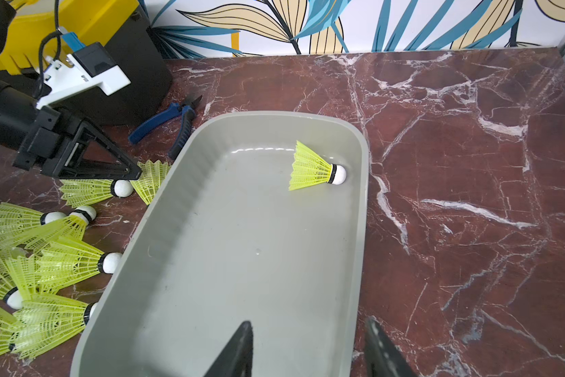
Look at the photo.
fingertip approach offset of the small neon yellow-green plastic shuttlecock at (84, 192):
25.1 cm.
the small neon yellow-green plastic shuttlecock at (84, 192) L/R of the jaws:
Left.
